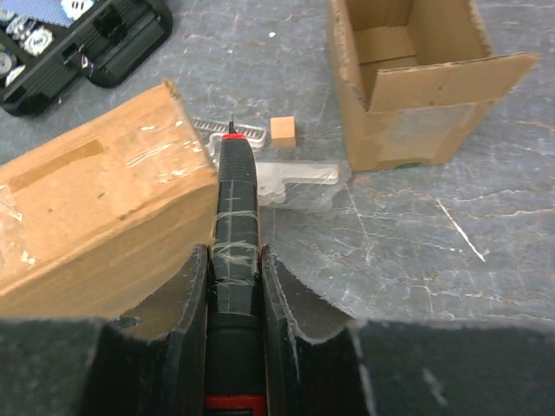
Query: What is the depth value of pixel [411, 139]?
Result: 326 millimetres or so.
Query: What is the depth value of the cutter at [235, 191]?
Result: 148 millimetres or so.
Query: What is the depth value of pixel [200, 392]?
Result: 93 millimetres or so.
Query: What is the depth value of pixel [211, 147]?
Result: 410 millimetres or so.
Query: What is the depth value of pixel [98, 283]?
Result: 217 millimetres or so.
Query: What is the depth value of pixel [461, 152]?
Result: 394 millimetres or so.
